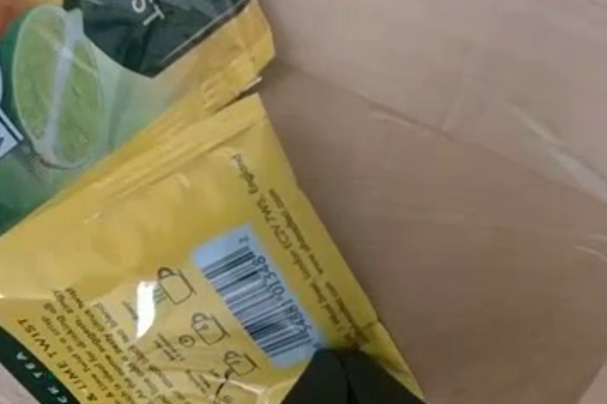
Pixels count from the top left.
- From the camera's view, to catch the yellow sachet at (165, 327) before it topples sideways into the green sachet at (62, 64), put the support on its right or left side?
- Left.
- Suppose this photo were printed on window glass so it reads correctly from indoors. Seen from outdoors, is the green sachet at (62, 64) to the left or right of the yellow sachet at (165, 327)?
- Right.
